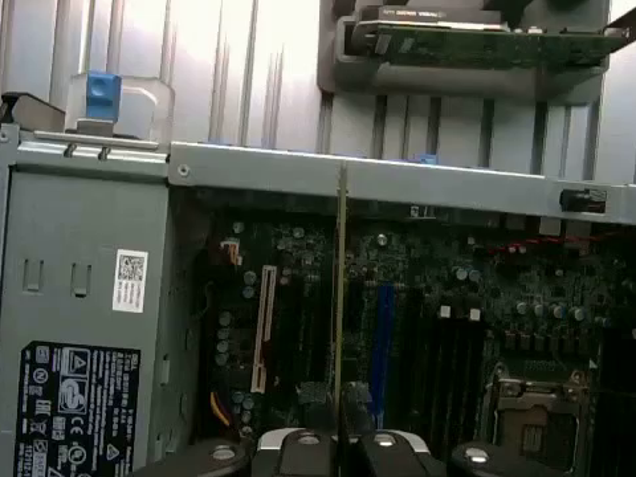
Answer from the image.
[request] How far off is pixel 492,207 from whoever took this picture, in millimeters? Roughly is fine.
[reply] The camera is 220 mm from pixel 492,207.
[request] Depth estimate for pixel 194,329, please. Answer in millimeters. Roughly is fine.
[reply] Roughly 328 mm from the viewpoint.
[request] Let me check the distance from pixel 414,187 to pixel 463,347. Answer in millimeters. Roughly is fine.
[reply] About 194 mm.
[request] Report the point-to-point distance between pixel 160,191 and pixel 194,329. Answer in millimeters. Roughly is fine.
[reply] Somewhere around 137 mm.
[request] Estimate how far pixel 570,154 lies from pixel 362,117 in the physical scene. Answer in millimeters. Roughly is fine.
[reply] Just about 158 mm.
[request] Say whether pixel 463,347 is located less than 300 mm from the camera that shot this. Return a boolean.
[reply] False
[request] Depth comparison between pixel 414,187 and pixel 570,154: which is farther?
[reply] Pixel 570,154 is further.
